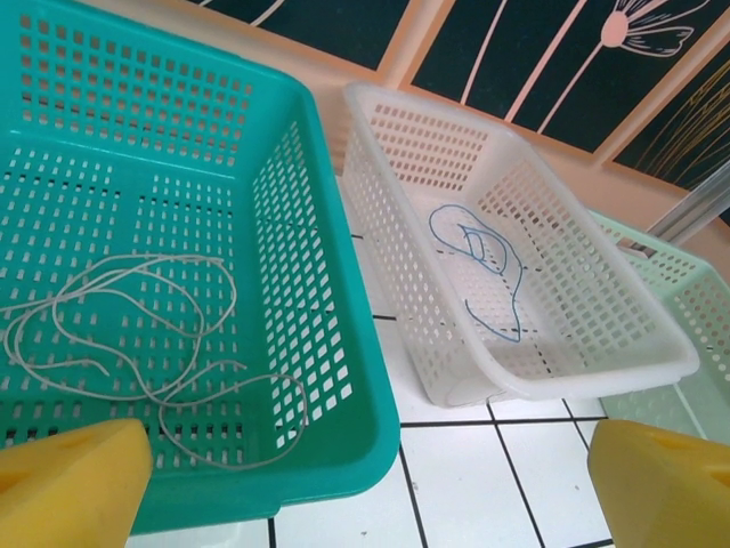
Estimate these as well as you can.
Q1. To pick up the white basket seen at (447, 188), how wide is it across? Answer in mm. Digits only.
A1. 306

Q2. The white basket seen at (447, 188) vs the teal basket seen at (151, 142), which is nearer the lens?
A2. teal basket

